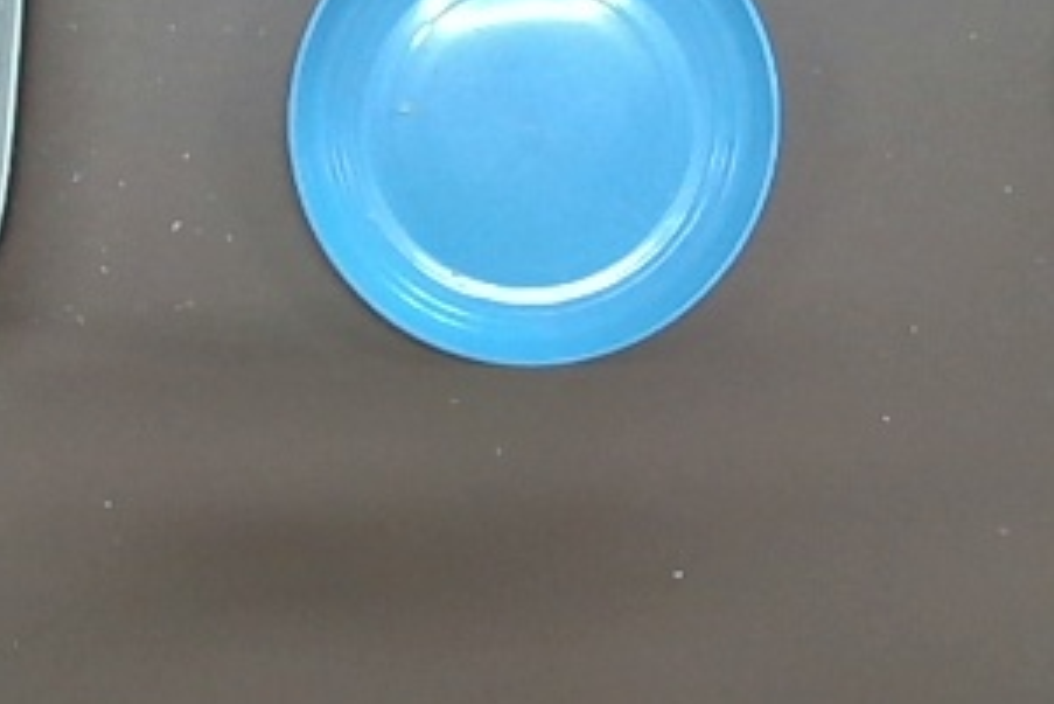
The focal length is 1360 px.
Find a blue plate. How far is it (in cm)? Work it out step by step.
Pixel: (537, 96)
Endpoints: (288, 119), (779, 119)
Size in the image = 779 - 288 = 491 px
Physical size ≈ 19.7 cm
Distance from the camera = focal length * physical size / size in the image = 1360 * 19.7 / 491 = 54.6 cm
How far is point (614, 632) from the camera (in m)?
0.61
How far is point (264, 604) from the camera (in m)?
0.61
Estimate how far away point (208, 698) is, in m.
0.62
